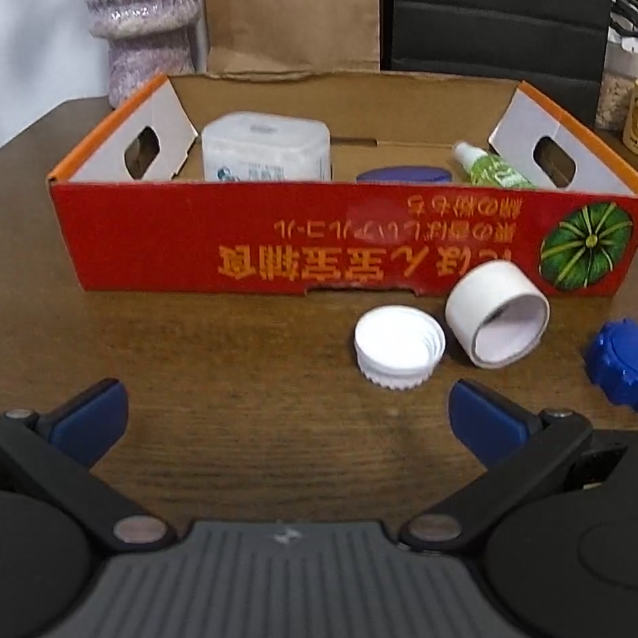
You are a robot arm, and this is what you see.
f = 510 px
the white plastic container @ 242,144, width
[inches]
roughly 2.6 inches
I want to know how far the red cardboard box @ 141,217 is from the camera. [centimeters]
roughly 24.9 centimeters
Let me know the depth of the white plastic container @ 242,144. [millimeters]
roughly 247 millimeters
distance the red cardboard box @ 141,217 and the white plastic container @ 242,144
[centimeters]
roughly 6.3 centimeters
